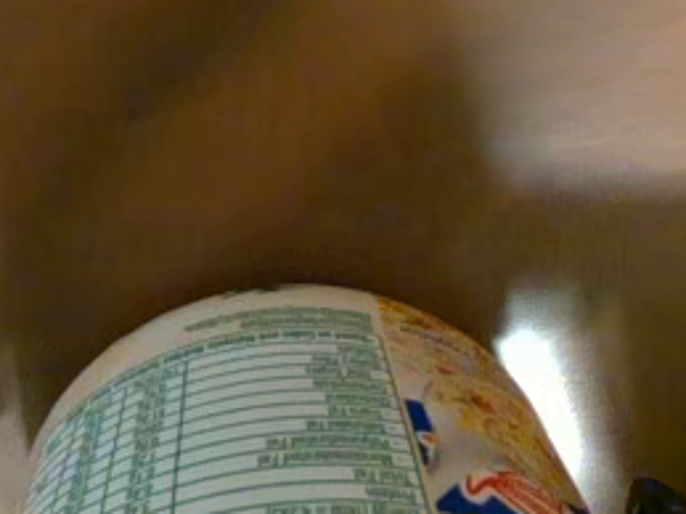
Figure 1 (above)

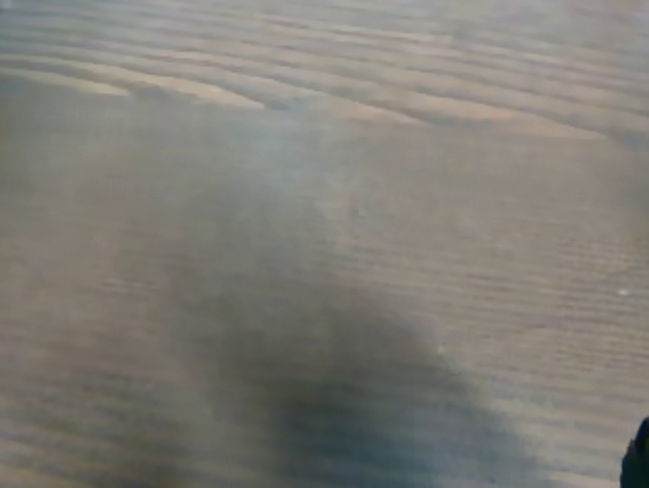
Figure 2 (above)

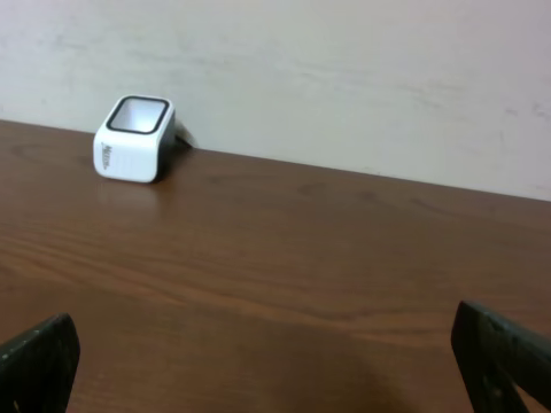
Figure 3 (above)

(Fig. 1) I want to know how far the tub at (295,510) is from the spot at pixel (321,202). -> Somewhere around 4.1 centimetres.
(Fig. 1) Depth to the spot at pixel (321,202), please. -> The camera is 10.0 centimetres from the spot at pixel (321,202).
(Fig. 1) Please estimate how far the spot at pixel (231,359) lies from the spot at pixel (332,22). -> Looks like 3.7 centimetres.
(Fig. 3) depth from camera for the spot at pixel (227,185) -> That's 52.2 centimetres.
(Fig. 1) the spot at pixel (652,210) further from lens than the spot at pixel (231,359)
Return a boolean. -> True
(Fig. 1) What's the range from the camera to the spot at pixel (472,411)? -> About 8.6 centimetres.
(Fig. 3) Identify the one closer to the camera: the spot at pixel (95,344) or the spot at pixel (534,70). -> The spot at pixel (95,344).
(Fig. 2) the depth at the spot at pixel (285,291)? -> It's 24.7 centimetres away.
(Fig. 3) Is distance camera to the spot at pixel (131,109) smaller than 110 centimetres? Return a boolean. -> True
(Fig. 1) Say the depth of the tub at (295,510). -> Maybe 6.9 centimetres.
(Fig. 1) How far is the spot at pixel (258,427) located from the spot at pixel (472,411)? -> My estimate is 2.2 centimetres.
